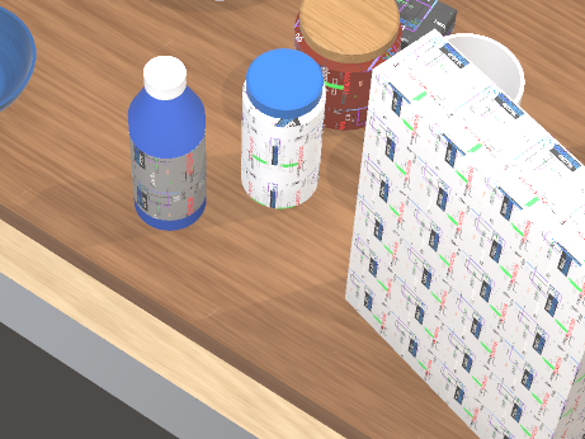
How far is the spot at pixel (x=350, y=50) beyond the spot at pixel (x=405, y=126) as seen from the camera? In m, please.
0.24

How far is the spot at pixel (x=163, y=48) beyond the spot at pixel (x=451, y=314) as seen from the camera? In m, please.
0.26

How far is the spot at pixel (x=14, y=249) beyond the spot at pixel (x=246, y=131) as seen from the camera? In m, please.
1.09

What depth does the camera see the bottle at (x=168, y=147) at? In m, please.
1.26

